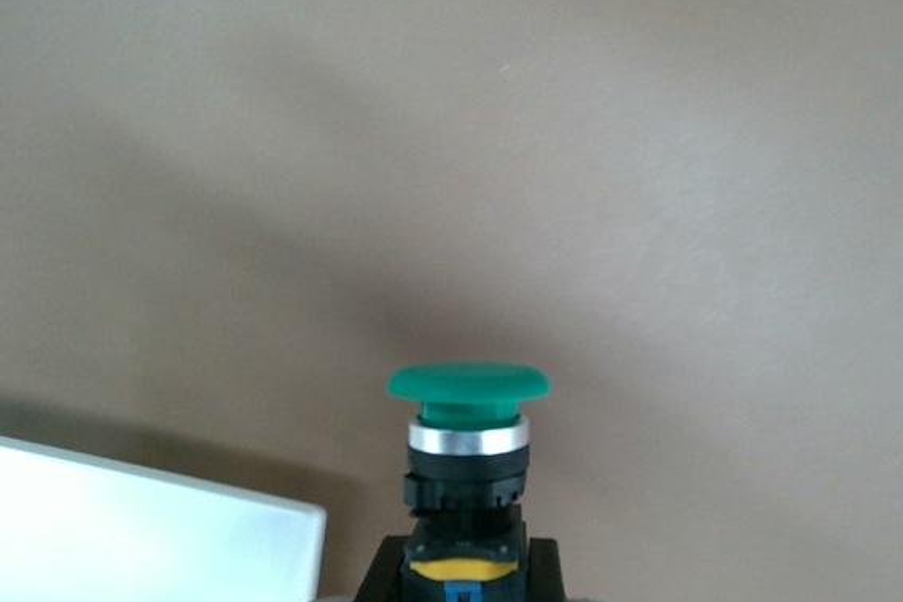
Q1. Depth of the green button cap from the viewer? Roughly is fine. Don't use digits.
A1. One hundred thirty-five millimetres

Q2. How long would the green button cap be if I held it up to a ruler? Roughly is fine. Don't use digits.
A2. Thirty-four millimetres

